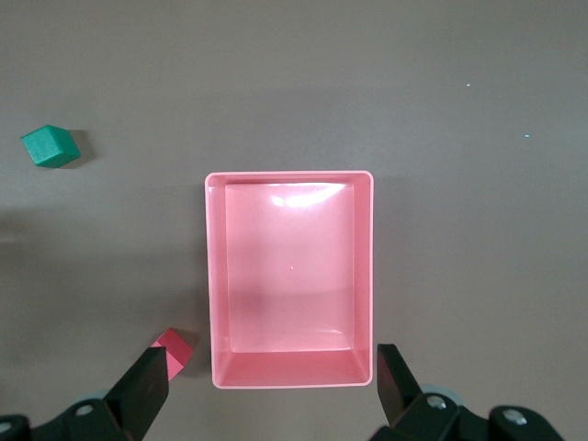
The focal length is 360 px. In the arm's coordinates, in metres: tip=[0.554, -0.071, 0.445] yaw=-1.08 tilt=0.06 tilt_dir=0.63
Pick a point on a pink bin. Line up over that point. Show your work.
Pink bin: pixel (288, 233)
Going straight down, the gripper lands at: (289, 241)
Gap right in the picture: about -0.001 m
Gap up in the picture: about 0.012 m
Picture right, in the arm's axes = (cos(yaw), sin(yaw)) = (cos(-1.08), sin(-1.08)) = (0.471, -0.882)
Picture up, in the arm's axes = (-sin(yaw), cos(yaw)) = (0.882, 0.471)
Move = gap right * picture right + gap up * picture up = -0.001 * (0.471, -0.882) + 0.012 * (0.882, 0.471) = (0.010, 0.007) m
Goal = tip + move = (0.554, -0.071) + (0.010, 0.007) = (0.564, -0.064) m
Distance to move = sqrt(0.010^2 + 0.007^2) = 0.012 m
Lined up to begin with (within 0.02 m)? 0.012 < 0.02, so yes
